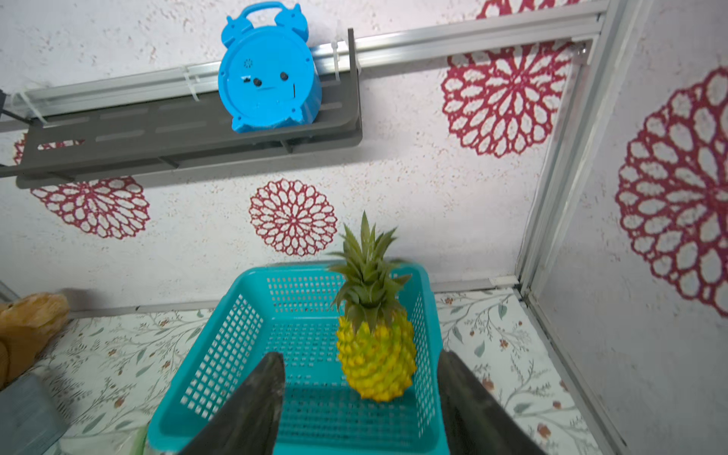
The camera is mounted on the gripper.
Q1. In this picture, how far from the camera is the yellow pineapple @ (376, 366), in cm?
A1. 32.0 centimeters

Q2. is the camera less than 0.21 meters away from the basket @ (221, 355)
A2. no

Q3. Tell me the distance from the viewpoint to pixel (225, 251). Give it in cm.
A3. 54.8 centimeters

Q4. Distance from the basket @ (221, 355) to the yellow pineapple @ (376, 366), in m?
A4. 0.259 meters

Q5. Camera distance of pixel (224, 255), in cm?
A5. 55.5 centimeters

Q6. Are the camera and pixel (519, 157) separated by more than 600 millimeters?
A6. no

